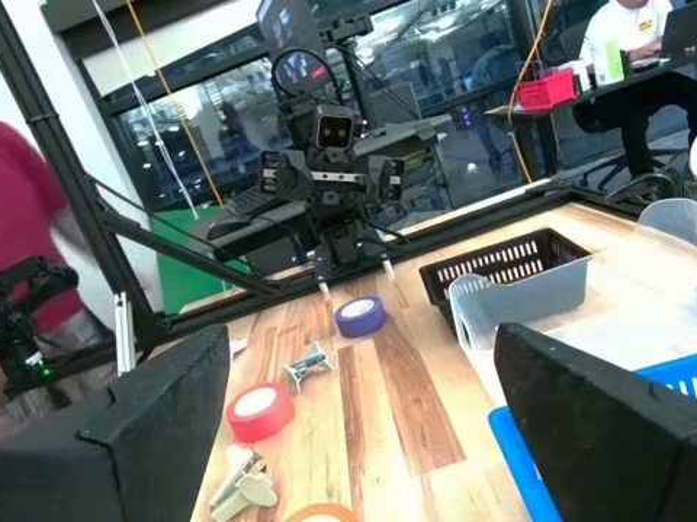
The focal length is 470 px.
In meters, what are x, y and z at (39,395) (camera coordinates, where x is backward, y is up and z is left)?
(-0.873, -0.257, 0.592)

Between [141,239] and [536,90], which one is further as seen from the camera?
[536,90]

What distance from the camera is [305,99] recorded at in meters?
0.643

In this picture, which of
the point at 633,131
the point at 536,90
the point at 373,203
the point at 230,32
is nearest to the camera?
the point at 373,203

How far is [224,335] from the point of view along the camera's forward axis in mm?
100

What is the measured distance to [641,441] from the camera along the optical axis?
6.8 centimetres

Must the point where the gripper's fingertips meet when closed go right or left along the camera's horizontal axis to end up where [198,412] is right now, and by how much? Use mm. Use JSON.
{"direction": "left", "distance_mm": 33}

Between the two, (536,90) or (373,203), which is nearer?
(373,203)

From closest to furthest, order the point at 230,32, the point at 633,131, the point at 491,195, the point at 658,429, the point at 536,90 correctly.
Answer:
the point at 658,429, the point at 536,90, the point at 633,131, the point at 230,32, the point at 491,195

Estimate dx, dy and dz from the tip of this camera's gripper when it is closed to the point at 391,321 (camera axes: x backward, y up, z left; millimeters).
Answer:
(-473, -55, -46)

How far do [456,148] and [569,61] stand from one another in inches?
51.60

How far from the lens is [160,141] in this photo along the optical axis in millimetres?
3503

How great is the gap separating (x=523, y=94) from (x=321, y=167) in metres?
2.087

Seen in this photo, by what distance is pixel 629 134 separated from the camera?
285.5cm

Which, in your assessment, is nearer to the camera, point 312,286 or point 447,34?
point 312,286

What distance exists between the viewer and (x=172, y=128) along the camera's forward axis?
3.499 metres

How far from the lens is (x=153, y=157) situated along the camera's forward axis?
3.533 m

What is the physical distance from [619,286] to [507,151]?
344.9 cm

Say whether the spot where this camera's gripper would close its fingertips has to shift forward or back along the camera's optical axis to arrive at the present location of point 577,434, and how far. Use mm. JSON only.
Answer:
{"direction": "back", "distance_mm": 28}

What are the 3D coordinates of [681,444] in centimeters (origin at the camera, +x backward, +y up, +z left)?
(-6.1, -2.3, -4.2)

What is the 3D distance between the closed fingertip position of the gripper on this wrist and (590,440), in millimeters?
47

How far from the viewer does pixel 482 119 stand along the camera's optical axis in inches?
142.85

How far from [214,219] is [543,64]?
2.073 m

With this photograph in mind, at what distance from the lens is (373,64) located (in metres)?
3.494

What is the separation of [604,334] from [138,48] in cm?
378.4

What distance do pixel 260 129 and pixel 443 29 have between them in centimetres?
152.9

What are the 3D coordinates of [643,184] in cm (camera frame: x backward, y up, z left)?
(-63.4, 10.0, -38.7)
